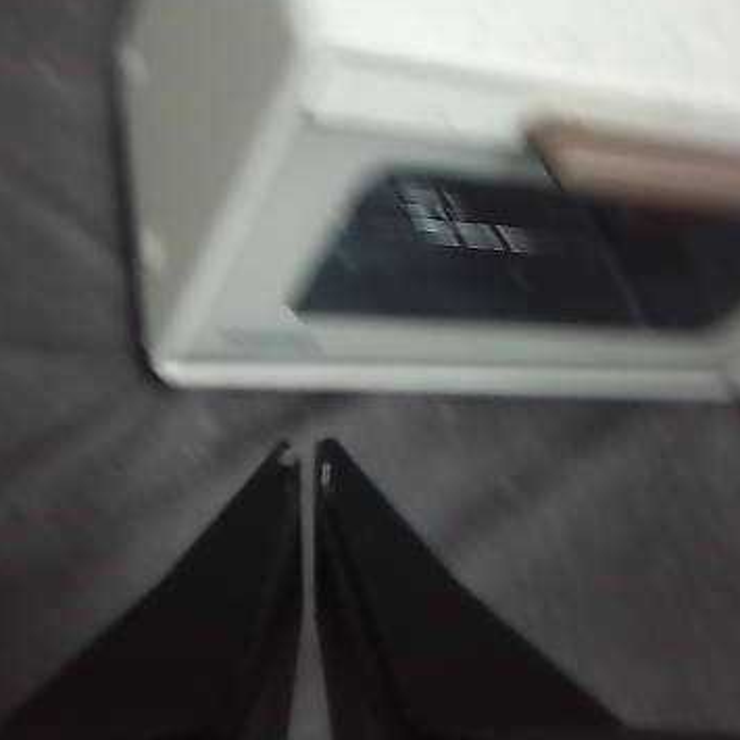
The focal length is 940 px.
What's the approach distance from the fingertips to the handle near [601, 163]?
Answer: 15.7 cm.
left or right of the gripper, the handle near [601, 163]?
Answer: The handle near [601, 163]? right.
